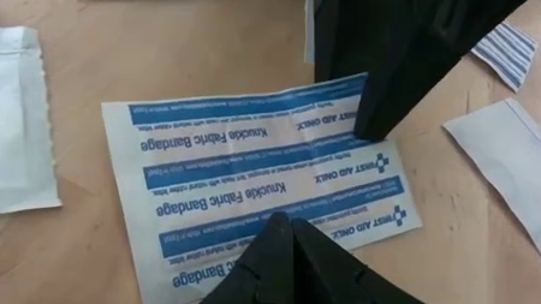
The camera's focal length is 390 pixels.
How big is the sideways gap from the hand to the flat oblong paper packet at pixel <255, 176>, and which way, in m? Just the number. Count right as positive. -0.011
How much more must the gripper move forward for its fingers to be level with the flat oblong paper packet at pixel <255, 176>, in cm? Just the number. 1.2
